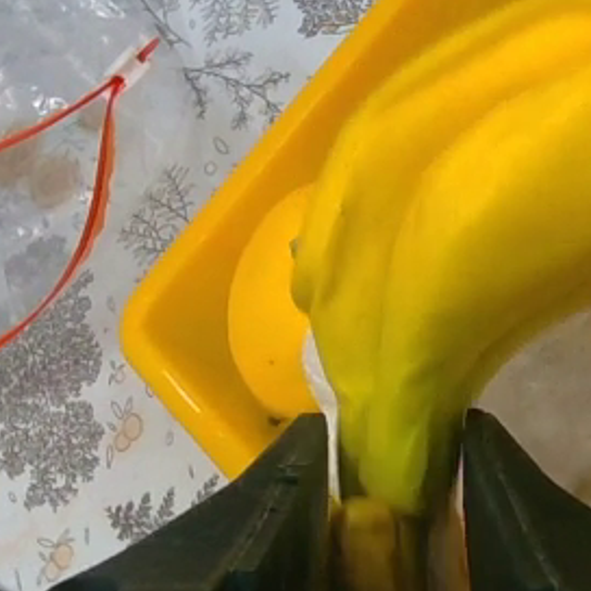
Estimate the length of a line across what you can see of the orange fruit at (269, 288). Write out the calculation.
Real size ≈ 6.8 cm
Edges: (267, 215), (273, 417)
Size in pixels = √((273 - 267)² + (417 - 215)²) = 202 px
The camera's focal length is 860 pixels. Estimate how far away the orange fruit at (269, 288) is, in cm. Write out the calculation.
Depth = focal length × real size / size in pixels = 860 × 6.8 / 202 = 29.0 cm
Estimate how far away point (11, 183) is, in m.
0.431
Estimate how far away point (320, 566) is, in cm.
12.2
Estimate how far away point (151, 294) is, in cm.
29.2
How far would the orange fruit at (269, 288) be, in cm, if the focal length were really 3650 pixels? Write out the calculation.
Depth = focal length × real size / size in pixels = 3650 × 6.8 / 202 = 122.9 cm
